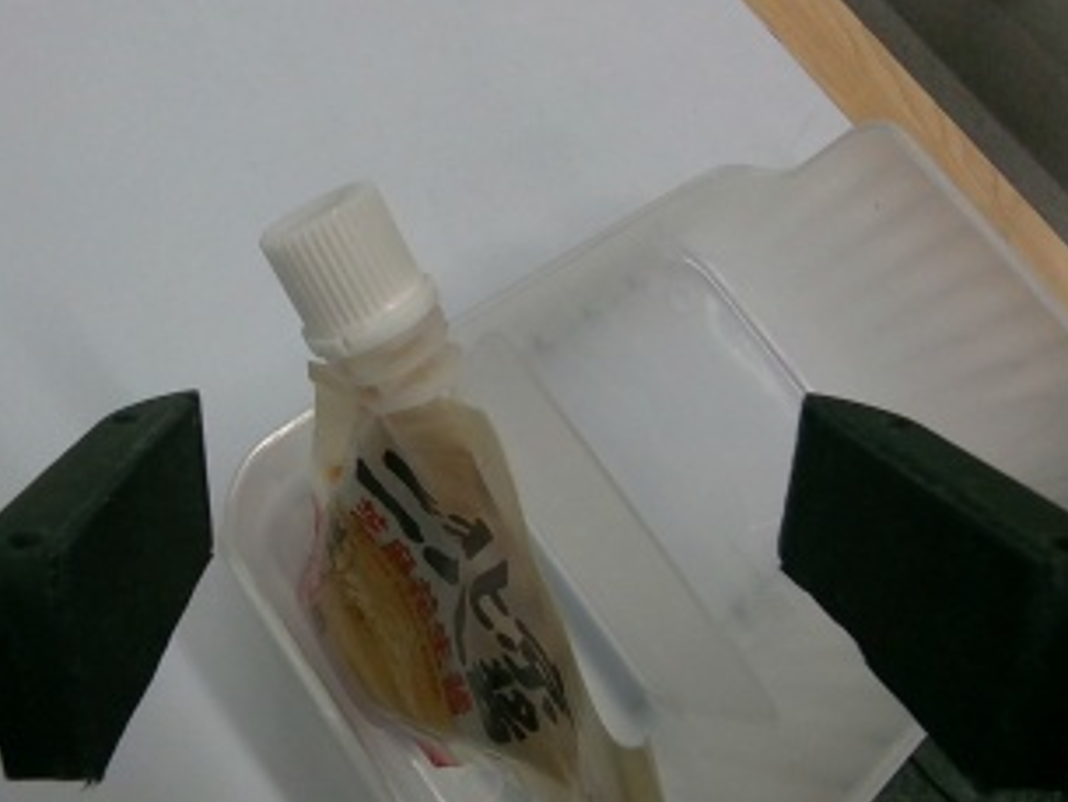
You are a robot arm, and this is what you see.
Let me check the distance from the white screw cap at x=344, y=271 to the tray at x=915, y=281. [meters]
0.235 meters
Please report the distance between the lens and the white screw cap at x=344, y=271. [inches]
3.6 inches
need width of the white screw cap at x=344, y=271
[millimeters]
16 millimeters
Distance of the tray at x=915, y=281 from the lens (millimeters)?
251 millimeters
